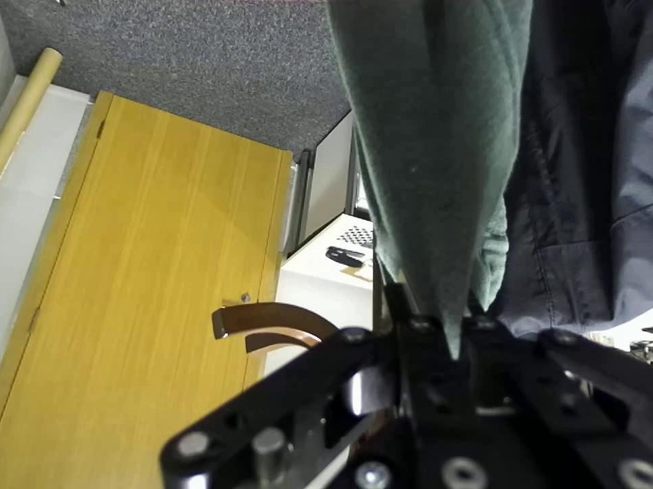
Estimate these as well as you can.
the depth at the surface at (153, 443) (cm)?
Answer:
186.9
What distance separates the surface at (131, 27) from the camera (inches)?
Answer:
79.4
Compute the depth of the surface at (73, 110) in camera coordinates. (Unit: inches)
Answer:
92.4
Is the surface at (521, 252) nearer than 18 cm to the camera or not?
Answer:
nope
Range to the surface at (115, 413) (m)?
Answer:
1.865
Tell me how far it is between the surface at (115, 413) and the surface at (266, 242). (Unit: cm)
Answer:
93.9
